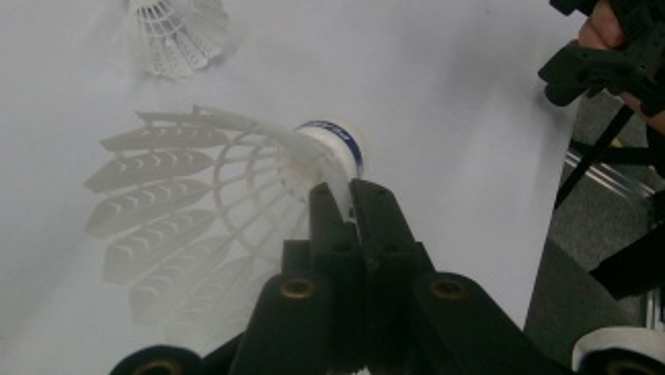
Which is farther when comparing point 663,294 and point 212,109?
point 663,294

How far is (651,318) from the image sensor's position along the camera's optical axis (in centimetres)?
124.5

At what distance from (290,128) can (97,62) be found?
127 millimetres

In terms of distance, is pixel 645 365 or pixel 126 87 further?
pixel 126 87

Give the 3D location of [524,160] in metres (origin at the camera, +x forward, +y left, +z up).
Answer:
(0.355, -0.148, 0.021)

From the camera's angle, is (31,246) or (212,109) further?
(212,109)

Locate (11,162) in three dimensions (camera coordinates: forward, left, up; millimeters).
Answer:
(229, 174, 13)

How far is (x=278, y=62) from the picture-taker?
316mm

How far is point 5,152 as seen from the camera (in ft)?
0.753

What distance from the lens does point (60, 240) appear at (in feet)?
0.728

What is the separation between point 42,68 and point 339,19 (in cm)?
21.3

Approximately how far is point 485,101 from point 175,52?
0.240m

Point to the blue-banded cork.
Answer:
[335, 146]

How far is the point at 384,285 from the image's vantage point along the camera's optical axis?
0.080 meters

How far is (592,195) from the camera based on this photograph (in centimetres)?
140.0

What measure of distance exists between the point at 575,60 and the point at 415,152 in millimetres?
115

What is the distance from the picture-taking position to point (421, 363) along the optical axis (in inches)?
2.77

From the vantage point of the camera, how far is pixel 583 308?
1.510 feet
